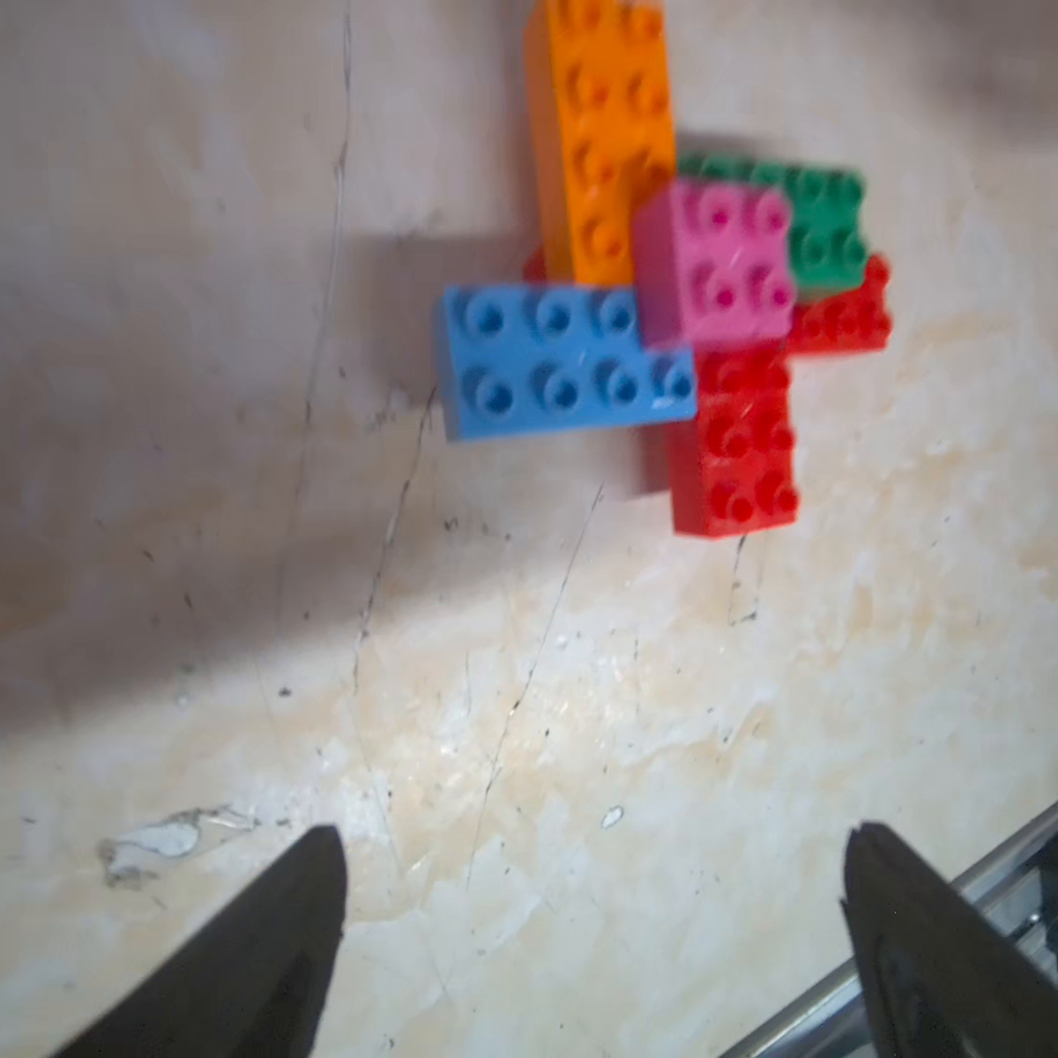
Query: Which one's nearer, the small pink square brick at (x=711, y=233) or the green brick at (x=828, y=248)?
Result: small pink square brick
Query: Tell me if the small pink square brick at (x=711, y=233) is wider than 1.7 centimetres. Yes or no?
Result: yes
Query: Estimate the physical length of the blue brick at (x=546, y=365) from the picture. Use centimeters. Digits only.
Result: 5.0
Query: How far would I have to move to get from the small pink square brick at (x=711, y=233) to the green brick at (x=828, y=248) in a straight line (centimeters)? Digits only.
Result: 5.5
